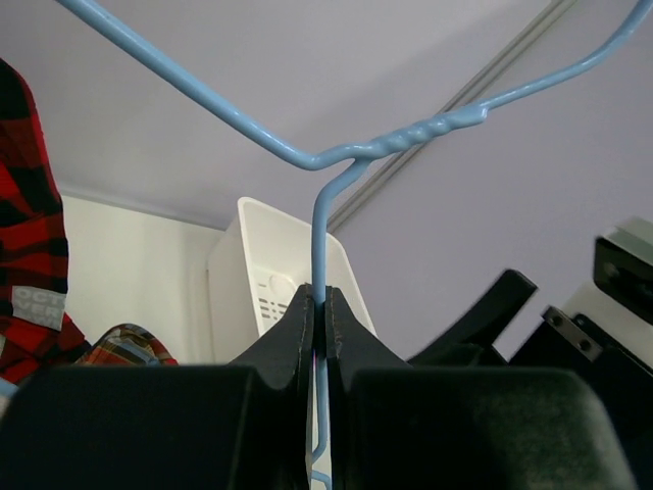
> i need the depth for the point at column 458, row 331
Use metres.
0.245 metres.
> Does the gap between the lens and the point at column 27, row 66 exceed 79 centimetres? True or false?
False.
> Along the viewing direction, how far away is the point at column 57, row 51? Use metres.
0.527 metres.
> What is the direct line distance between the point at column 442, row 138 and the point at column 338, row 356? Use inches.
36.6 inches.
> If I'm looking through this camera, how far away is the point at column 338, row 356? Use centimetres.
8.5 centimetres.
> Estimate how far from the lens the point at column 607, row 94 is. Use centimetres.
71.6 centimetres.
